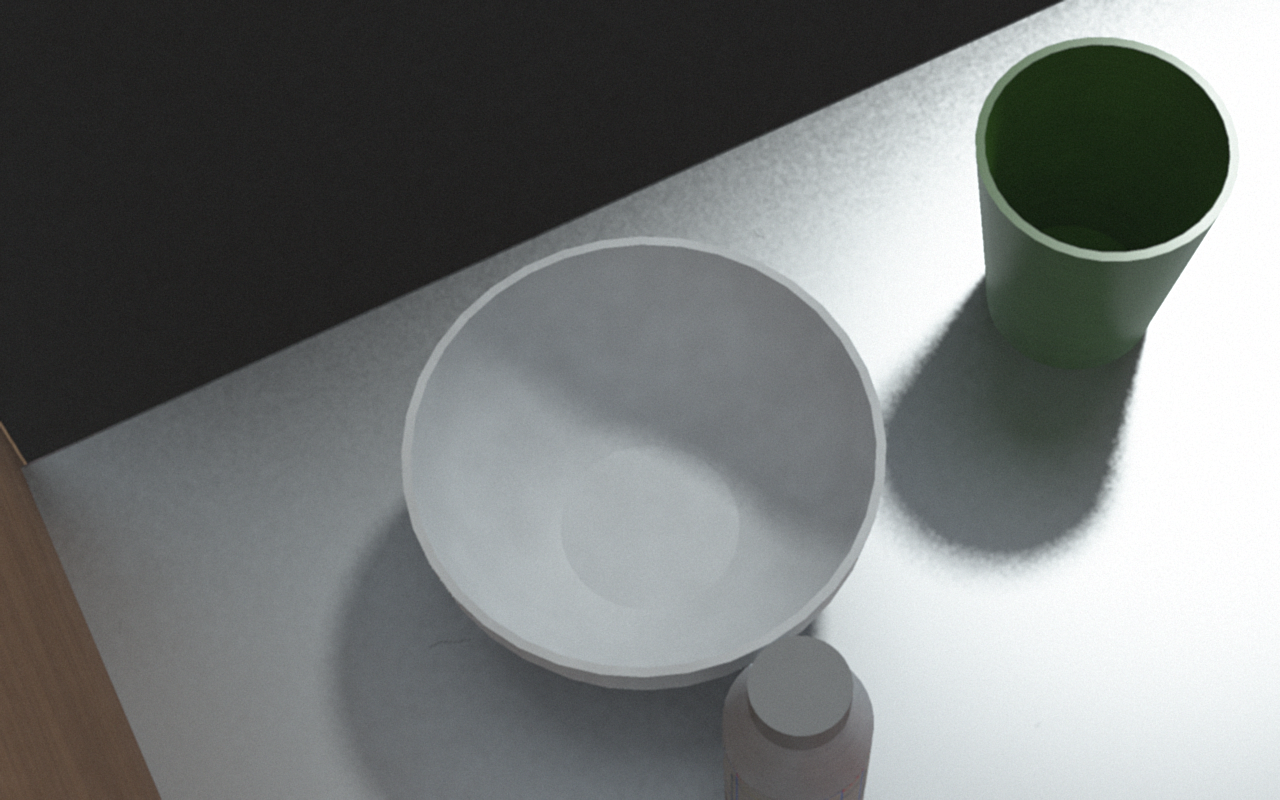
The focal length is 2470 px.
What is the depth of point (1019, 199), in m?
0.847
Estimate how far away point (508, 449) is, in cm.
82.6
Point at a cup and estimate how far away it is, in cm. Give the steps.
Pixel: (1098, 186)
Opposite edges: (995, 324), (1168, 53)
Apparent size = √((1168 − 995)² + (324 − 53)²) = 322 px
Physical size ≈ 11.3 cm
Depth = focal length × physical size ÷ apparent size = 2470 × 11.3 ÷ 322 = 86.7 cm
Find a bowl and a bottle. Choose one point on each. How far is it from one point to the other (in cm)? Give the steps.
Bowl: at (644, 461), depth ≈ 83.7 cm
Bottle: at (797, 726), depth ≈ 69.4 cm
Gap across the image ≈ 8.3 cm
Depth gap = 83.7 − 69.4 = 14.3 cm
Straight-line distance = √(gap across the image² + depth gap²) = √(8.3² + 14.3²) = 16.5 cm
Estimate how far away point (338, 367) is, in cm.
86.1
